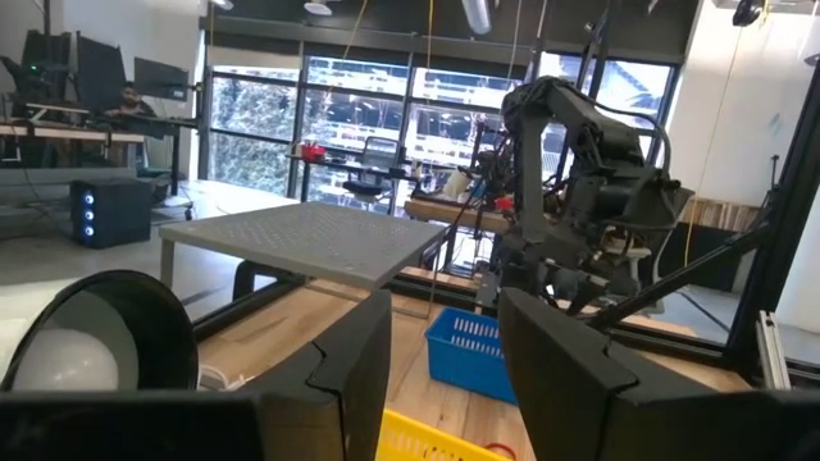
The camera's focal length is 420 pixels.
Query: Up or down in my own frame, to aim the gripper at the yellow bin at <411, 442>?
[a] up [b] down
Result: [b]
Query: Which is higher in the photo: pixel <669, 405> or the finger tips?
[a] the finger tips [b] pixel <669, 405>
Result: [a]
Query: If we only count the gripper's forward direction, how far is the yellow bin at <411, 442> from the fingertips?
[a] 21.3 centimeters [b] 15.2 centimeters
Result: [b]
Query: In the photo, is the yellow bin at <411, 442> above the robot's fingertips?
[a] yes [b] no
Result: [b]
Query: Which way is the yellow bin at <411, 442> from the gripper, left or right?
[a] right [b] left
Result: [b]
